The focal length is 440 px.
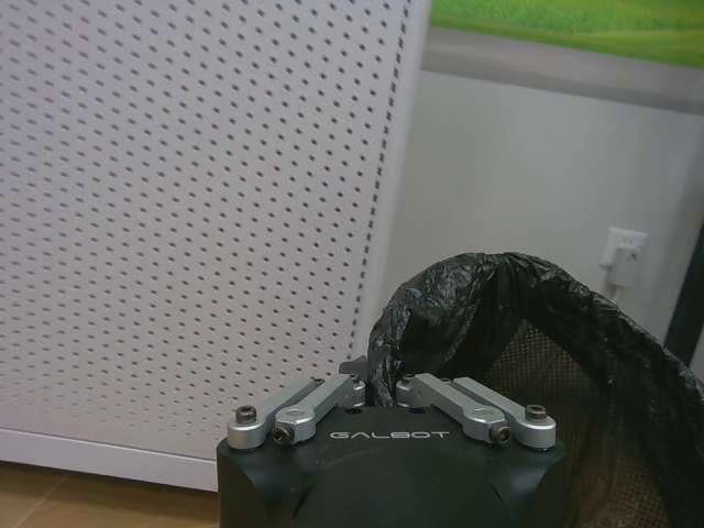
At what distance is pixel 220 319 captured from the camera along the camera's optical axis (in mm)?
475

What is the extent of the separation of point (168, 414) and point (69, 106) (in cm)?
34.5

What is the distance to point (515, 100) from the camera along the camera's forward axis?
2.905 feet

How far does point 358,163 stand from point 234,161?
125 mm

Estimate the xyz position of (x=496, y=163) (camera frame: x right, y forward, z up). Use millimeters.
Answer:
(303, 912, 226)

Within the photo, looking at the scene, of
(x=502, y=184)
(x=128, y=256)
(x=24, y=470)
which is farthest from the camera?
(x=502, y=184)

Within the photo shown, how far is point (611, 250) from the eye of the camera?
3.080 ft

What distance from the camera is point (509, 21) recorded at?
0.854m

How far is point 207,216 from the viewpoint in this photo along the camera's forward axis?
0.452 metres

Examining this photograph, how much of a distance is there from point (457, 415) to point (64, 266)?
47.5cm

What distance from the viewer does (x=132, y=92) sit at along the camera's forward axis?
0.429 m

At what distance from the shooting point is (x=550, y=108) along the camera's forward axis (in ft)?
2.909

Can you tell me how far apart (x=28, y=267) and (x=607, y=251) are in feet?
3.360

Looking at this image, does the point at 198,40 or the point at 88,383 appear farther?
the point at 88,383

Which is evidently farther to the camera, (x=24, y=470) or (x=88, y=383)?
(x=24, y=470)

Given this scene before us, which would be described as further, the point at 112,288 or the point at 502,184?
the point at 502,184

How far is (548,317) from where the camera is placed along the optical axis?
277 millimetres

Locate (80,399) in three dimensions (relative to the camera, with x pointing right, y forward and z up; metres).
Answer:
(-0.314, 0.499, -0.149)

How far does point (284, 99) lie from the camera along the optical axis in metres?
0.428

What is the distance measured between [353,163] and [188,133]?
16.9 centimetres

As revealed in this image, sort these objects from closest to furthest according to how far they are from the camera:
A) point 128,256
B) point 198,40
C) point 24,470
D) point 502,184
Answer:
point 198,40, point 128,256, point 24,470, point 502,184

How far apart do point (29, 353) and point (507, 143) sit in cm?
88.2

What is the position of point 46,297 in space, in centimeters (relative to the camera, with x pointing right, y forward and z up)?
(-33.6, 47.5, -3.0)
